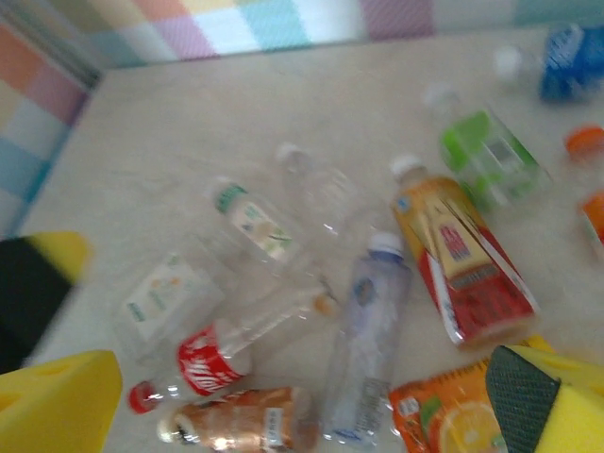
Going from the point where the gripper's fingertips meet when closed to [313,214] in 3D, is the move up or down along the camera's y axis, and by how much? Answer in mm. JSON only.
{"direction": "up", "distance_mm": 48}

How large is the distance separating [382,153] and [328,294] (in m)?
0.181

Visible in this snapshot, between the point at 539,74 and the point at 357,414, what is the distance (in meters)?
0.350

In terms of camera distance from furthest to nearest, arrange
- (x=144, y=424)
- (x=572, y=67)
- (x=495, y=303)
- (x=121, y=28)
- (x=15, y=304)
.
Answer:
(x=121, y=28), (x=144, y=424), (x=572, y=67), (x=495, y=303), (x=15, y=304)

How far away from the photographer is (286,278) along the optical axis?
1.198ft

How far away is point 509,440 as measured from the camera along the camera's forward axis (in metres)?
0.085

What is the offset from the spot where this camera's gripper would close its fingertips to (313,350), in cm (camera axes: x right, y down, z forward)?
(1.5, 8.8, 27.8)

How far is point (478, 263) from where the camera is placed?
0.283 metres

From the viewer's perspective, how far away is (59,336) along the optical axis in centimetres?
51.1

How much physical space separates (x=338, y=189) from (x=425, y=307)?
13.9 cm

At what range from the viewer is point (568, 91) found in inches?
13.52

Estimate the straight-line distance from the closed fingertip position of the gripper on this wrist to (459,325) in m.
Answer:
0.219

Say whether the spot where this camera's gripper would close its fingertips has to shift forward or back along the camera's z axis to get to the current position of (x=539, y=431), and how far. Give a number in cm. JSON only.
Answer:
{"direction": "back", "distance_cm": 1.8}

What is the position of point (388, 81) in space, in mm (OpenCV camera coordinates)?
(115, -185, 467)

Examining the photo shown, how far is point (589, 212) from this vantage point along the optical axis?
29.4 centimetres

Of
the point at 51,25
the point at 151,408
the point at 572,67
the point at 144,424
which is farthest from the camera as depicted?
the point at 51,25

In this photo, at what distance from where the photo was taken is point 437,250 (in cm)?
30.0

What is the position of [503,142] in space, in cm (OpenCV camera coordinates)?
(18.0, -7.5, 32.1)

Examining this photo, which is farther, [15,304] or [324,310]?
[324,310]

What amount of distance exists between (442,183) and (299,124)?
23.3cm

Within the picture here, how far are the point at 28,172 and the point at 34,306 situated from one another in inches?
26.71

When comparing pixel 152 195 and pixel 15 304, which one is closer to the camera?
pixel 15 304

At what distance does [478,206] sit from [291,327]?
218mm

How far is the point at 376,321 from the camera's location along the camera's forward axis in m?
0.323

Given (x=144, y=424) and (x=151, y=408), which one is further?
(x=144, y=424)

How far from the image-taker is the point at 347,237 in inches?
14.35

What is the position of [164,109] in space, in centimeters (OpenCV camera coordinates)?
(-22.4, -20.0, 62.3)
